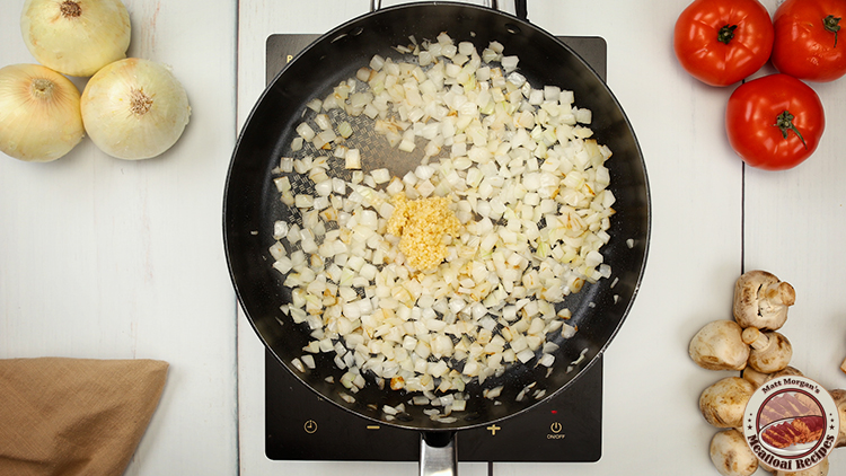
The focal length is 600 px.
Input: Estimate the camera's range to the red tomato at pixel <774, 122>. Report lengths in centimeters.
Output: 49.8
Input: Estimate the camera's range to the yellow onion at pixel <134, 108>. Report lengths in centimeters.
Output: 47.3
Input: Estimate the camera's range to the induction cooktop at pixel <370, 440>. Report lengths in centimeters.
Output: 51.8
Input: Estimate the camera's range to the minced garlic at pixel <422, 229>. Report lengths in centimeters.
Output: 47.8
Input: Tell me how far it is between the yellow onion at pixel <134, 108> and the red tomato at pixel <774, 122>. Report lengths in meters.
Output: 0.516
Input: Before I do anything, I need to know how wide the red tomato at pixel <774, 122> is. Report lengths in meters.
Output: 0.082
